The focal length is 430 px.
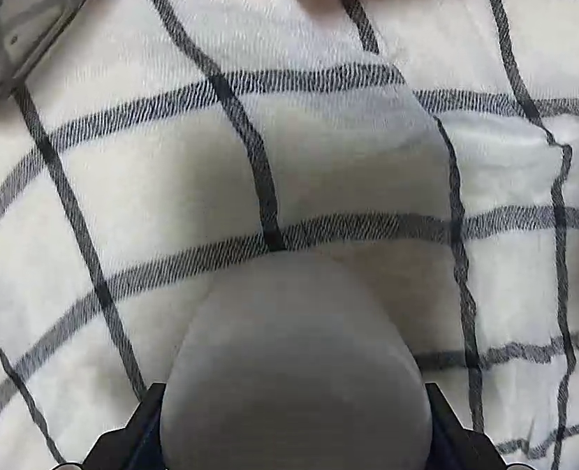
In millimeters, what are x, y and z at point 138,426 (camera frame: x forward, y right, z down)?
(84, -34, 42)

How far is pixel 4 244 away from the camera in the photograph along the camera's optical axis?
127mm

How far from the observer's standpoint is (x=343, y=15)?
0.384 ft

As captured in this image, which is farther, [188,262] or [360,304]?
[188,262]

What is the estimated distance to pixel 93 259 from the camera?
0.427 ft

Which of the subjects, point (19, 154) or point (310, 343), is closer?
point (310, 343)

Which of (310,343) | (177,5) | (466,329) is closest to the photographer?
(310,343)

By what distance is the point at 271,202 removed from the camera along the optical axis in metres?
0.128

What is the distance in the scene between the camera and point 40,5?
101 millimetres

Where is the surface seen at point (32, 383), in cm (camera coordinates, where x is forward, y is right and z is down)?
(13.9, -10.1, 5.5)

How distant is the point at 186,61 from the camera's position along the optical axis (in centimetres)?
11.8

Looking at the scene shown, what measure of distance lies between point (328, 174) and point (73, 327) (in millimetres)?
100

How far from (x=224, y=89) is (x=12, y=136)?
0.074 m

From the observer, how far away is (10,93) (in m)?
0.117

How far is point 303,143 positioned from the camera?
124 mm

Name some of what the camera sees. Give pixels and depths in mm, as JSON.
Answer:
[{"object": "checked cloth", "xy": [543, 200], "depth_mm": 129}, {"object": "white cup", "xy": [295, 403], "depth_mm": 77}]

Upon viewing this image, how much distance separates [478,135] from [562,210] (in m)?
0.044

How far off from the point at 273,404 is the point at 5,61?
130 millimetres
